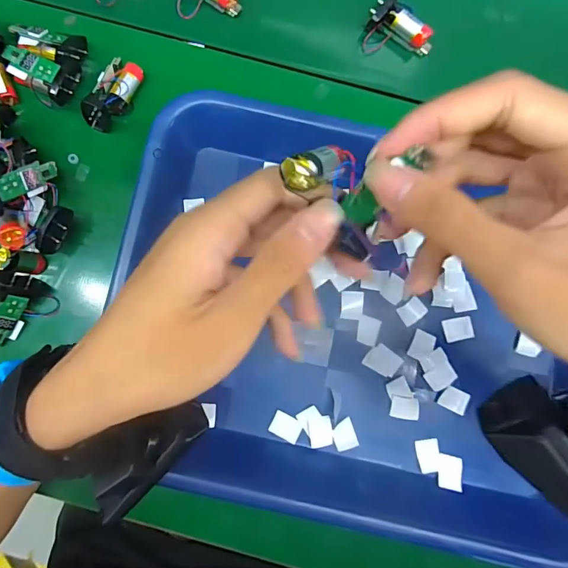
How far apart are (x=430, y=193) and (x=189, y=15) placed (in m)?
0.265

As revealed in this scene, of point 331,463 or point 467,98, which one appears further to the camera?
point 331,463

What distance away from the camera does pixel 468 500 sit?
311mm

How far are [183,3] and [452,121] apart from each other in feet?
0.844

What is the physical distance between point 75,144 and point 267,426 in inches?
9.62

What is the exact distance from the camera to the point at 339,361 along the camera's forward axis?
0.307m

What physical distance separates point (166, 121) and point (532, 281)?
0.221m

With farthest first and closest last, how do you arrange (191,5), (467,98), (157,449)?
(191,5) → (157,449) → (467,98)

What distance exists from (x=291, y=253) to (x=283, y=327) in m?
0.059

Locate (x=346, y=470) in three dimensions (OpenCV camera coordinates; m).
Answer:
(0.040, 0.124, 0.307)

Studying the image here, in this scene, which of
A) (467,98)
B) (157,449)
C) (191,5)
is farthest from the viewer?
(191,5)

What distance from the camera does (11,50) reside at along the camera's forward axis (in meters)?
0.252

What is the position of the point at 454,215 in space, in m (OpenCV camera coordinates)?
(0.057, -0.024, 0.149)

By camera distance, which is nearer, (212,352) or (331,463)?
(212,352)

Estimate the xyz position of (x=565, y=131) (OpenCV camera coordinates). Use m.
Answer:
(0.089, -0.050, 0.141)

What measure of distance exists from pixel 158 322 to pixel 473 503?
0.262 metres

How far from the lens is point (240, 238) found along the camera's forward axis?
166 millimetres

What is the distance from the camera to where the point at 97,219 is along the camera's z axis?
0.295 m

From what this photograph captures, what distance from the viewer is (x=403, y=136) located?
156mm

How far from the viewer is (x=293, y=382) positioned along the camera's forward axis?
30.5cm

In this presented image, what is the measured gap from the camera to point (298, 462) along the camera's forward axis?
0.301 metres

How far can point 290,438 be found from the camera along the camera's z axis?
11.84 inches

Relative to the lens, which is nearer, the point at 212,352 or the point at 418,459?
the point at 212,352
